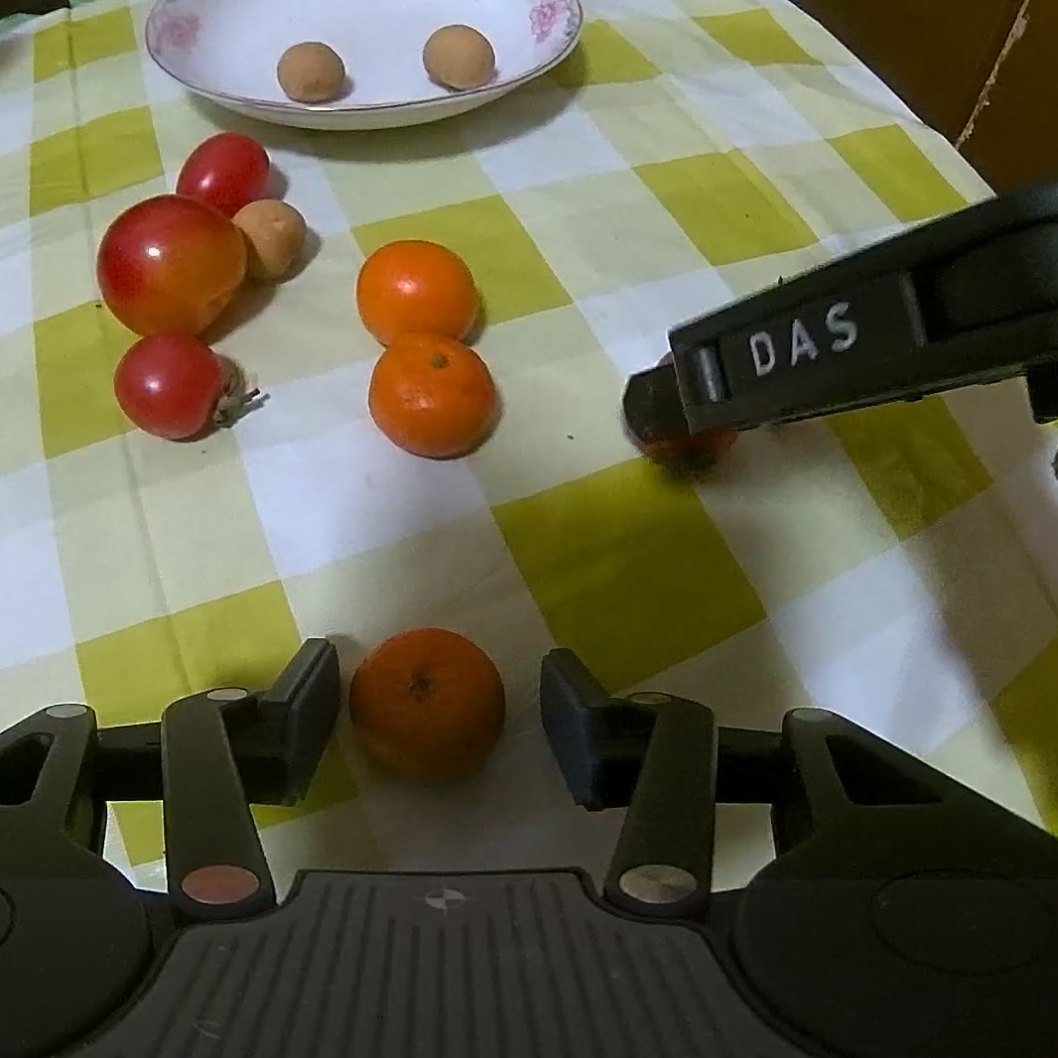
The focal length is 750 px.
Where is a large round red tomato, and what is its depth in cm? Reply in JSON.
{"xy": [227, 170], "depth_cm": 21.8}
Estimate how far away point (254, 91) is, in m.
0.260
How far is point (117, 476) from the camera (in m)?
0.188
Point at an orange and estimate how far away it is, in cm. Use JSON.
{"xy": [426, 699], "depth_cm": 14.0}
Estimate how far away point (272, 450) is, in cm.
19.6
